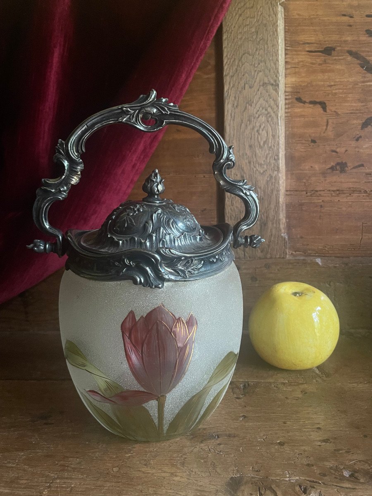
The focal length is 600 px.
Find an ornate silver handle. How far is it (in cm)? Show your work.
Pixel: (136, 119)
Edges: (43, 179), (233, 159)
Size in the image = sqrt((233 - 43)^2 + (179 - 159)^2) = 191 px
True size: about 13.7 cm
Depth = focal length * true size / size in the image = 600 * 13.7 / 191 = 43.0 cm
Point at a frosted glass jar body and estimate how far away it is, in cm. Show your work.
Pixel: (151, 349)
Edges: (67, 355), (239, 344)
Size in the image = sqrt((239 - 67)^2 + (355 - 344)^2) = 172 px
True size: about 12.2 cm
Depth = focal length * true size / size in the image = 600 * 12.2 / 172 = 42.6 cm
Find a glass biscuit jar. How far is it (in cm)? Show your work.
Pixel: (148, 291)
Edges: (141, 97), (156, 439)
Size in the image = sqrt((156 - 141)^2 + (439 - 97)^2) = 342 px
True size: about 24.3 cm
Depth = focal length * true size / size in the image = 600 * 24.3 / 342 = 42.6 cm
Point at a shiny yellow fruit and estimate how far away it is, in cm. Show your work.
Pixel: (293, 325)
Edges: (251, 312), (336, 340)
Size in the image = sqrt((336 - 251)^2 + (340 - 312)^2) = 89 px
True size: about 8.0 cm
Depth = focal length * true size / size in the image = 600 * 8.0 / 89 = 53.9 cm
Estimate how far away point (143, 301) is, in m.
0.410
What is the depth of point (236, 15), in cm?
57.6
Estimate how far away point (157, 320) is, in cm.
41.0
